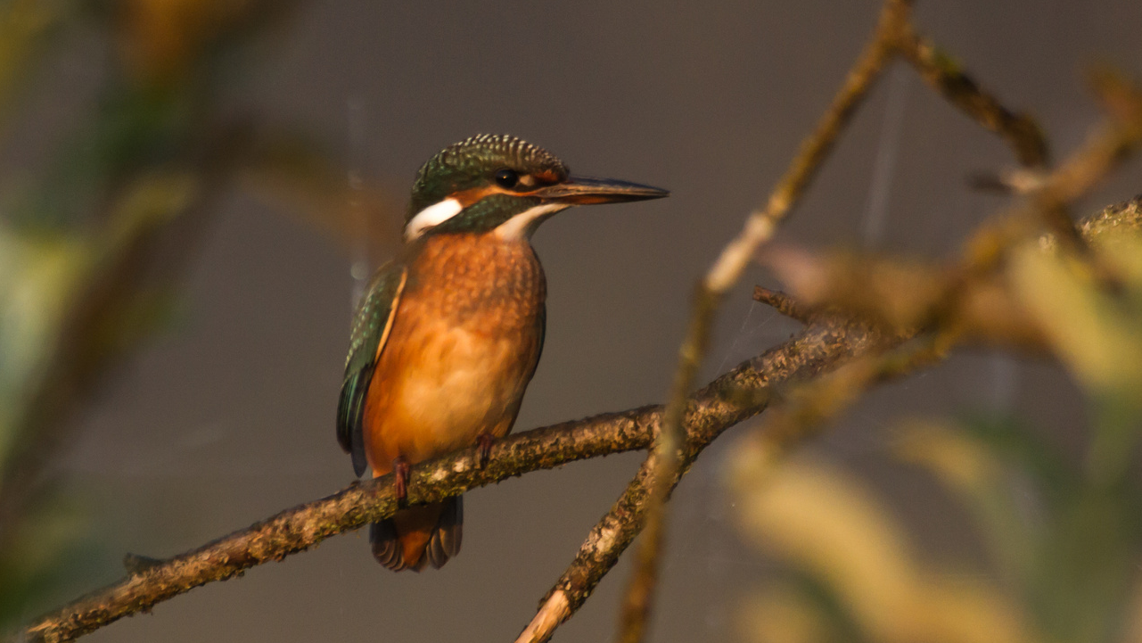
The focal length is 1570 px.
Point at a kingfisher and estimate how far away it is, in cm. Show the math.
Position in the image: (456, 325)
Edge pixels: (378, 559), (521, 139)
Span in pixels = sqrt((521 - 378)^2 + (559 - 139)^2) = 444 px
True span: about 12.5 cm
Distance from the camera = focal length * true span / span in pixels = 1570 * 12.5 / 444 = 44.2 cm
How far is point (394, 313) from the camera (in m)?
0.44
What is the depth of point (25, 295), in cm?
17.3
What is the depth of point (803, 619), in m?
0.16
